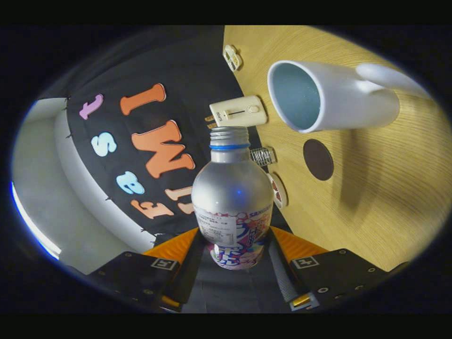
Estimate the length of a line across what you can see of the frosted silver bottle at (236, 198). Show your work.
True size ~ 5.8 cm
Edge pixels: (191, 198), (272, 198)
Size in the image = 272 - 191 = 81 px
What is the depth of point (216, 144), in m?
0.10
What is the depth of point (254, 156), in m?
0.55
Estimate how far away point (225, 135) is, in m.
0.10
